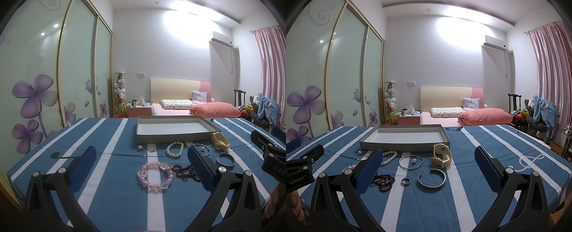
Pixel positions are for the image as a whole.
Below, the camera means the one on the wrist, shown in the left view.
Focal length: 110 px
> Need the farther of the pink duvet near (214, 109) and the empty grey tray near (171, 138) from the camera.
The pink duvet.
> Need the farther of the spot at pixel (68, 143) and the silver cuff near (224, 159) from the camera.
The spot at pixel (68, 143).
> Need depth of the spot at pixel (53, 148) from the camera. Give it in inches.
Approximately 11.4 inches.
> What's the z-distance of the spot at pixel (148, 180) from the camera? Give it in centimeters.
Approximately 21.1 centimeters.
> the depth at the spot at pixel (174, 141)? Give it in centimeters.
Approximately 35.4 centimeters.
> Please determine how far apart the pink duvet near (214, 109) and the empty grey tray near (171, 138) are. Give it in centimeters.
Approximately 123.3 centimeters.
